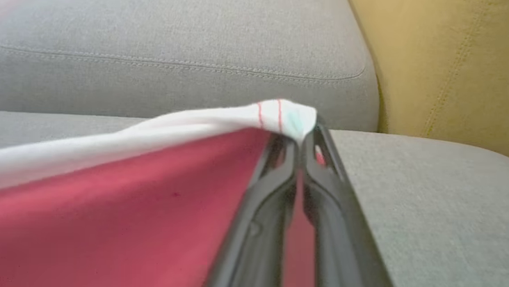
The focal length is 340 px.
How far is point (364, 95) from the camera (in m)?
0.481
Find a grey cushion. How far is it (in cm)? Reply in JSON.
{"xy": [202, 19], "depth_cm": 48.4}
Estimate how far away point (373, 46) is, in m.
0.582
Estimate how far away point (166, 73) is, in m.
0.433
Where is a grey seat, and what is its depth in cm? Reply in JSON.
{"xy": [498, 255], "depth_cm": 22.2}
